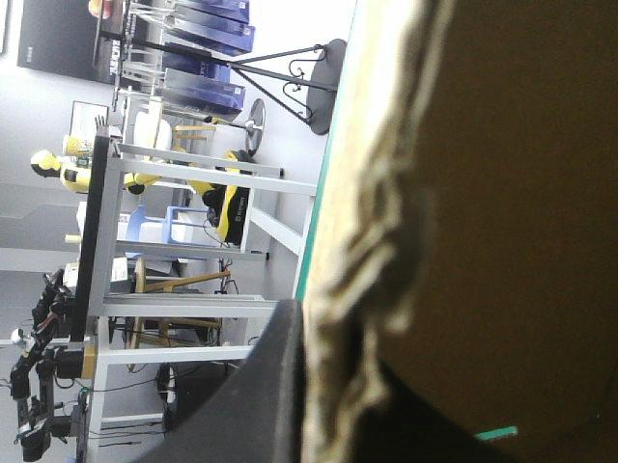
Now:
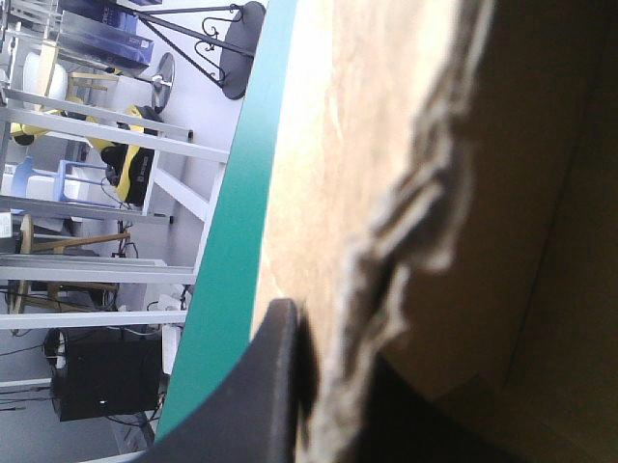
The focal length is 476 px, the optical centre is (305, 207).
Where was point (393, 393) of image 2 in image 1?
on the gripper
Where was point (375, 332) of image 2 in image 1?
moved
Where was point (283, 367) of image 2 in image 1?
on the gripper
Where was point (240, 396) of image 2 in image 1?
on the gripper
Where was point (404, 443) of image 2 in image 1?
on the gripper
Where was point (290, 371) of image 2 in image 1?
on the gripper
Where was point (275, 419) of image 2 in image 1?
on the gripper
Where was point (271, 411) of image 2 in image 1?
on the gripper
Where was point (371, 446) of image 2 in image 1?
on the gripper
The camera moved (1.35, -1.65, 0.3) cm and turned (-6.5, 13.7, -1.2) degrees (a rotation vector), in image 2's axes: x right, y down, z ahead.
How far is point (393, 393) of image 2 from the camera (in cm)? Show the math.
Match in image 1: it moves with the camera, so can't triangulate
Depth: about 7.5 cm
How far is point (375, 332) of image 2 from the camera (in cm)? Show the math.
Match in image 1: it moved, so can't triangulate
Depth: about 8.9 cm
